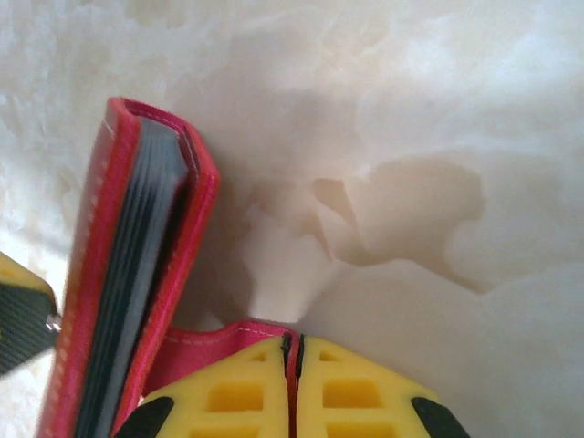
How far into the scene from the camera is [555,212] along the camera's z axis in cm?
6.7

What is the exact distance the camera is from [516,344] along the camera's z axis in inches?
2.77

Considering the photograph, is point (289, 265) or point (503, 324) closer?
point (503, 324)

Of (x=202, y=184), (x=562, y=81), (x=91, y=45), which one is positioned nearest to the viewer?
(x=562, y=81)

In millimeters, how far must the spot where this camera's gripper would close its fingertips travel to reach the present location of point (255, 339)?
15

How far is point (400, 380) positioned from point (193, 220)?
2.29 inches

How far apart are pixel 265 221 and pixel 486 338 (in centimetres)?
6.1

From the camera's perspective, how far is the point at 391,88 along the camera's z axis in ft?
0.27

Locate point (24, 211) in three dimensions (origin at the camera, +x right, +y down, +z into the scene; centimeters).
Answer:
(-13.8, -0.6, 18.3)

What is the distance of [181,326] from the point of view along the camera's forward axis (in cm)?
12.2

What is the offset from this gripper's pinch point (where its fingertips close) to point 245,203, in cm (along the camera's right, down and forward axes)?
(-1.4, -4.1, 1.2)

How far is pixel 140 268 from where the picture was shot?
0.09 meters

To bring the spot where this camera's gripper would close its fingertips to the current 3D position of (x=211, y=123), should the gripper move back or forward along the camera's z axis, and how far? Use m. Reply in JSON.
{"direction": "forward", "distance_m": 0.019}

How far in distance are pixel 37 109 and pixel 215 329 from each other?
0.15 m

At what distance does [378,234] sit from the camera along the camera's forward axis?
85mm

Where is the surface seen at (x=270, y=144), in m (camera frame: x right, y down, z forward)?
(-0.006, -0.022, 0.100)

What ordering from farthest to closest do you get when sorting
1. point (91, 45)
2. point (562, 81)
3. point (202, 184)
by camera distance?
point (91, 45) → point (202, 184) → point (562, 81)

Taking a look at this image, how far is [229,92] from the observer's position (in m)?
0.11

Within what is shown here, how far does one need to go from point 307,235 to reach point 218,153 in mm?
40

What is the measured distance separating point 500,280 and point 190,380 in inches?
2.54

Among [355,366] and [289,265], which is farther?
[289,265]

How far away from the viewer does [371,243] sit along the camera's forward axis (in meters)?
0.09

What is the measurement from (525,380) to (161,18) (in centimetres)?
14.7

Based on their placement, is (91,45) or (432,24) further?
(91,45)

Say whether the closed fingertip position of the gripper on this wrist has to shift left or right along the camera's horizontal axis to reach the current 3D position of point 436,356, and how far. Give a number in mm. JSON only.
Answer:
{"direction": "right", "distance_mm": 31}

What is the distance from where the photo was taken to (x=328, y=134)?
91 millimetres

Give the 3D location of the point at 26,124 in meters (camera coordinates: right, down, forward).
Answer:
(-0.134, -0.050, 0.179)
